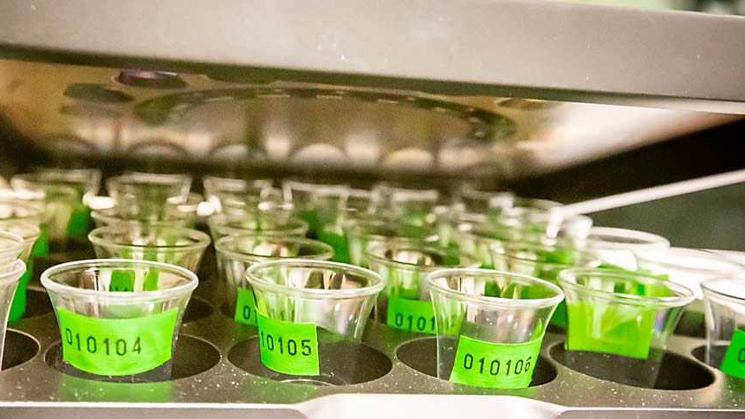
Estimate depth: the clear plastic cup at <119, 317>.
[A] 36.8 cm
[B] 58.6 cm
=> A
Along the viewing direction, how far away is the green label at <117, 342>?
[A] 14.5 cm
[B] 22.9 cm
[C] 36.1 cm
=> C
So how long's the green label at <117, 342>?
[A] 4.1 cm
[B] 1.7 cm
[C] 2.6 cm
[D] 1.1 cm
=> A
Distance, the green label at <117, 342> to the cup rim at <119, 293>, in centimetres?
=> 1.8 cm
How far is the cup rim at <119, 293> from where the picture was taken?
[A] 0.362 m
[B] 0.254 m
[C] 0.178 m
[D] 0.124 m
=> A
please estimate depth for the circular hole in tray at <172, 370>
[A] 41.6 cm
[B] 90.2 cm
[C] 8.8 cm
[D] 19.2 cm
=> A
